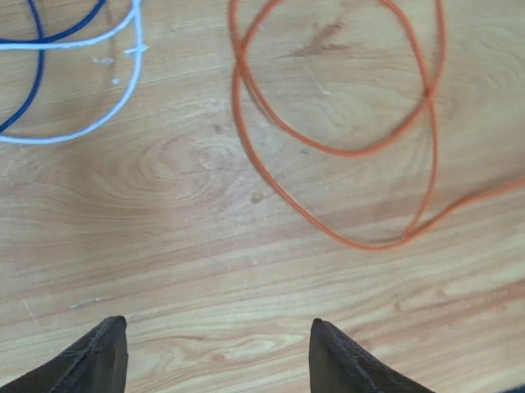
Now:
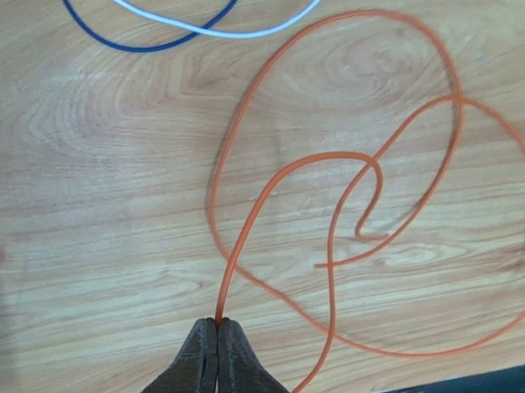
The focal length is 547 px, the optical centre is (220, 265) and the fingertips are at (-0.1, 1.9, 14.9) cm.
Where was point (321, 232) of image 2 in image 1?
[155, 333]
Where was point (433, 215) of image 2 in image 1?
[270, 306]
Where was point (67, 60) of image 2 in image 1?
out of view
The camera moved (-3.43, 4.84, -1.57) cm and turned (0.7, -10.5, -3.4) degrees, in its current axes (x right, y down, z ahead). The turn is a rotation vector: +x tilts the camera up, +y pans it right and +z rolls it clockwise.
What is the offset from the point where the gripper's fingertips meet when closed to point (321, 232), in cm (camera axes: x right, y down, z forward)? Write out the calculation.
Match in image 1: (155, 333)
Lens distortion: small
Without the rotation = (155, 333) rotated by (-0.7, 10.5, 3.4) degrees = (251, 338)
Disparity in y = 338 - 232 = 106 px
Pixels from centre = 338 - 265 = 73 px
Depth = (focal length · move down - pixels from centre · move ahead) / disparity = (547 · 4.84 - 73 · (-1.57)) / 106 = (2647.48 - (-114.61)) / 106 = 2762.09 / 106 = 26.1 cm
Right of the camera = (x - centre x) · depth / focal length = (321 - 220) · 26.1 / 547 = 4.8 cm
Down from the camera = (y - centre y) · depth / focal length = (232 - 265) · 26.1 / 547 = -1.6 cm
Offset = (right, down, depth) - fingertips = (4.8, -1.6, 26.1) - (-0.1, 1.9, 14.9) = (4.9, -3.5, 11.2) cm
Between the fingers? no
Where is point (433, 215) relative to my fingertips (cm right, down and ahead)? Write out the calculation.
Match in image 1: (270, 306)
Lens distortion: small
Without the rotation = (270, 306) rotated by (-0.7, 10.5, 3.4) degrees = (371, 320)
Disparity in y = 320 - 215 = 105 px
Pixels from centre = 320 - 265 = 55 px
Depth = (focal length · move down - pixels from centre · move ahead) / disparity = (547 · 4.84 - 55 · (-1.57)) / 105 = (2647.48 - (-86.35)) / 105 = 2733.83 / 105 = 26.0 cm
Right of the camera = (x - centre x) · depth / focal length = (433 - 220) · 26.0 / 547 = 10.1 cm
Down from the camera = (y - centre y) · depth / focal length = (215 - 265) · 26.0 / 547 = -2.4 cm
Offset = (right, down, depth) - fingertips = (10.1, -2.4, 26.0) - (-0.1, 1.9, 14.9) = (10.2, -4.3, 11.1) cm
Between the fingers? no
